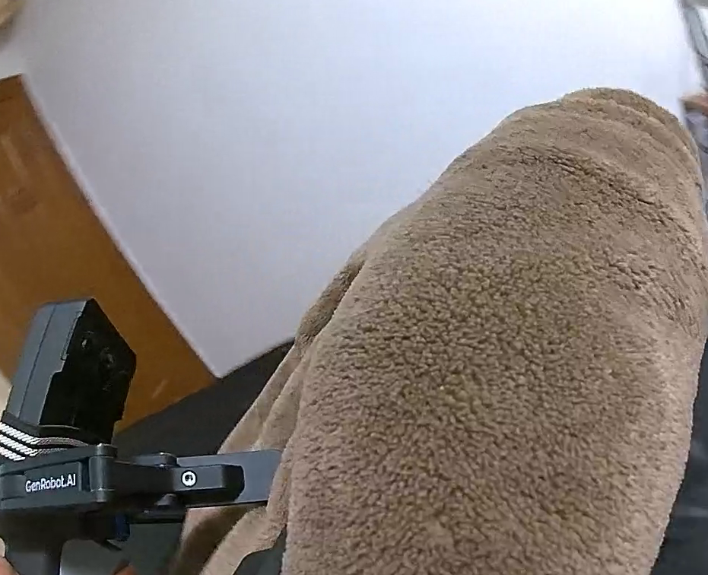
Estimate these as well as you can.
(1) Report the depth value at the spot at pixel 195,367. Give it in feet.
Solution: 6.6 feet
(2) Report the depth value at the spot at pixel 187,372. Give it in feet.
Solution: 6.4 feet
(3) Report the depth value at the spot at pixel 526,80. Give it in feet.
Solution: 4.3 feet
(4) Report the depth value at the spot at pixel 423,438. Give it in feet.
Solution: 0.2 feet
